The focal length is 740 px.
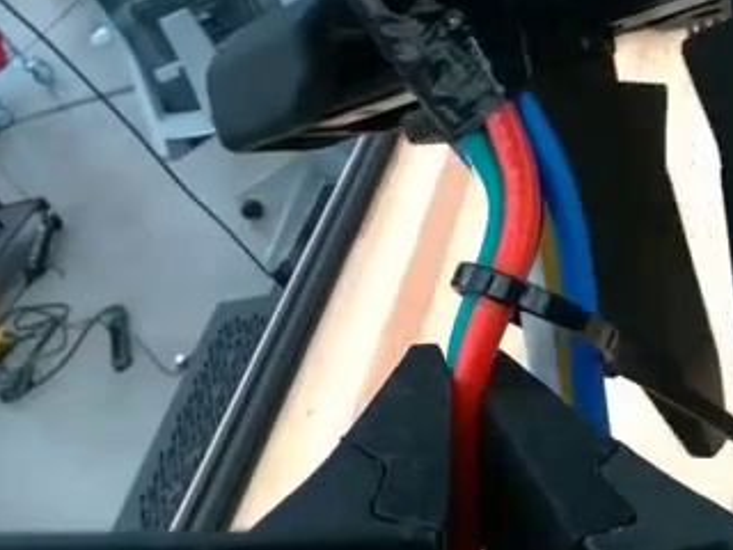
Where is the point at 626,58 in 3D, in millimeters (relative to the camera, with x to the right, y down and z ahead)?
(196, -163, 543)

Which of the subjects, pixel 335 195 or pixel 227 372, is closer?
pixel 335 195

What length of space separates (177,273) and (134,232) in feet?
1.289

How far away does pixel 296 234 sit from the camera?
201.4cm

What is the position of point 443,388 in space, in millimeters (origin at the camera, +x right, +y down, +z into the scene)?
(9, 13, 89)

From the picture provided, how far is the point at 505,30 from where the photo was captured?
0.109 meters

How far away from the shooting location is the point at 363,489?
0.214ft

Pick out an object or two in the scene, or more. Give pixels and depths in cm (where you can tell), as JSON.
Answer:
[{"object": "ziptie", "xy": [532, 303], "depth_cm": 9.6}, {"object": "cables", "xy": [511, 211]}]

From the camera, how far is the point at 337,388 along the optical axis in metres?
0.451

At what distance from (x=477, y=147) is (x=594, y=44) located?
0.043 metres

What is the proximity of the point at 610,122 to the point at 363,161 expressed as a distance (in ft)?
1.521

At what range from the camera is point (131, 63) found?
1672mm

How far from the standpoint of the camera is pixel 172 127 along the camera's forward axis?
1719mm

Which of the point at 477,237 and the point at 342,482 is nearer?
the point at 342,482

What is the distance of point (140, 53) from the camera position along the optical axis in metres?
1.651

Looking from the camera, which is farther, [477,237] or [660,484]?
[477,237]

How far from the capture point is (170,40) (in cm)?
159.0

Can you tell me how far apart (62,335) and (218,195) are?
624 millimetres
